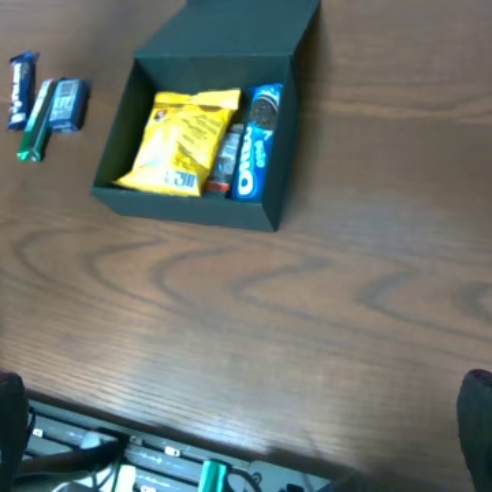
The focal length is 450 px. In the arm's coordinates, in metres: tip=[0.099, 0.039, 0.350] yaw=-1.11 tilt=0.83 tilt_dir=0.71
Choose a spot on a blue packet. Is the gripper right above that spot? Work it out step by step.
Blue packet: at (250, 172)
Spot straight below the gripper: (335, 411)
Gap right in the picture ≈ -0.070 m
Gap up in the picture ≈ 0.240 m
Picture right, in the arm's axes = (cos(yaw), sin(yaw)) = (cos(-1.11), sin(-1.11)) = (0.445, -0.896)
Picture up, in the arm's axes = (-sin(yaw), cos(yaw)) = (0.896, 0.445)
Move = gap right * picture right + gap up * picture up = -0.070 * (0.445, -0.896) + 0.240 * (0.896, 0.445) = (0.184, 0.170) m
Goal = tip + move = (0.099, 0.039) + (0.184, 0.170) = (0.283, 0.209) m
Length of the move = sqrt(0.184^2 + 0.170^2) = 0.251 m
Lined up (within 0.02 m)? 0.251 >= 0.02, so no
